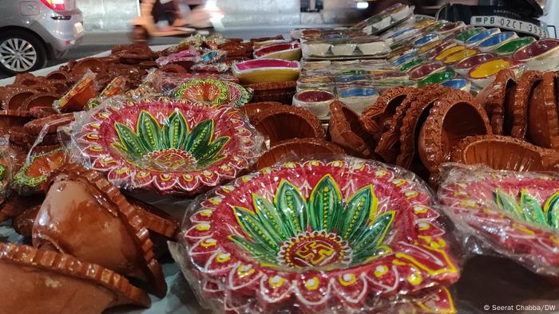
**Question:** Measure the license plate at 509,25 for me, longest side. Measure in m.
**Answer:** about 0.162 m

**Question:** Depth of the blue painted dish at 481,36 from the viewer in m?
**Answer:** about 1.065 m

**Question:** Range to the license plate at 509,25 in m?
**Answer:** about 1.355 m

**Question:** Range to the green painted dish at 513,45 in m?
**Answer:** about 0.959 m

